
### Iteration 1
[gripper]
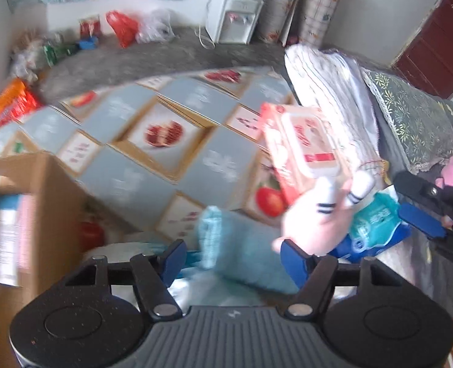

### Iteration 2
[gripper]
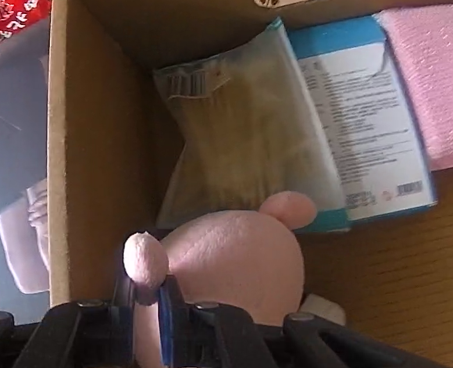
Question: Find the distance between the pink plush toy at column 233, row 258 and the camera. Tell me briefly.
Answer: 0.190 m, roughly.

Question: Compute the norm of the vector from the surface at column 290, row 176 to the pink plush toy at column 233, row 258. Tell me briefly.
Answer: Around 0.075 m, point to point.

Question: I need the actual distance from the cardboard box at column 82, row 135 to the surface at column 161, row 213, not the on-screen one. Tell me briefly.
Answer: ~0.081 m

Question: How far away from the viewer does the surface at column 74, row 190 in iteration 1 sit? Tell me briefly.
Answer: Maybe 0.240 m.

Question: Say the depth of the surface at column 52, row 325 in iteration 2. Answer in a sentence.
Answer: It's about 0.085 m away.

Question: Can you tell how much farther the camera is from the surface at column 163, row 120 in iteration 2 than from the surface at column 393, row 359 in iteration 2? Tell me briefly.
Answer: Estimated 0.216 m.

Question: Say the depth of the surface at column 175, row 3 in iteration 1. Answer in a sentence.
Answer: It's roughly 1.125 m from the lens.

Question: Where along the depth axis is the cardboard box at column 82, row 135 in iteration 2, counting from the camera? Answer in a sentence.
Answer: The depth is 0.200 m.

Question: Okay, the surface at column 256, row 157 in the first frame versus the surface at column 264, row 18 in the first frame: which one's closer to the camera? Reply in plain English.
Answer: Looks like the surface at column 256, row 157 in the first frame.

